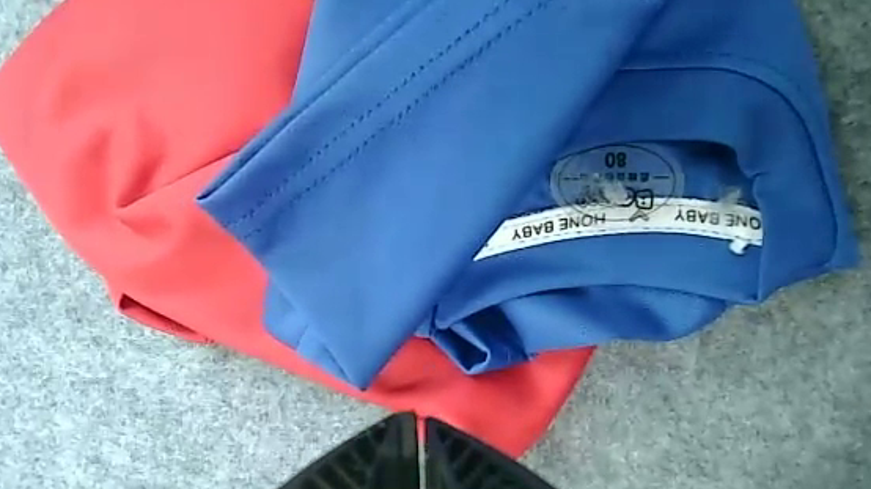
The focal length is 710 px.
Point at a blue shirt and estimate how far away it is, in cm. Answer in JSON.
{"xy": [477, 140], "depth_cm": 18.3}
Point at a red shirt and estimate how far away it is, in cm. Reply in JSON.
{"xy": [131, 140], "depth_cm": 20.9}
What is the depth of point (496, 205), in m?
0.19
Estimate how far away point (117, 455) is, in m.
0.27
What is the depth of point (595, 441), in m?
0.23
